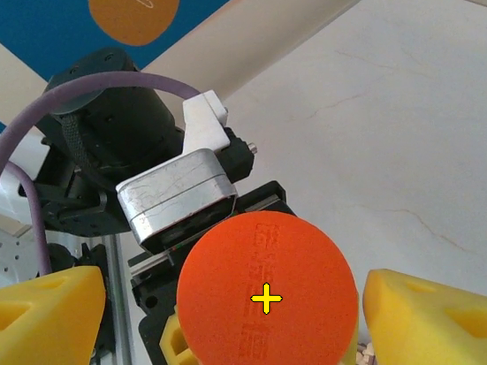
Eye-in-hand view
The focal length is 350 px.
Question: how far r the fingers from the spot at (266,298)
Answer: 10 millimetres

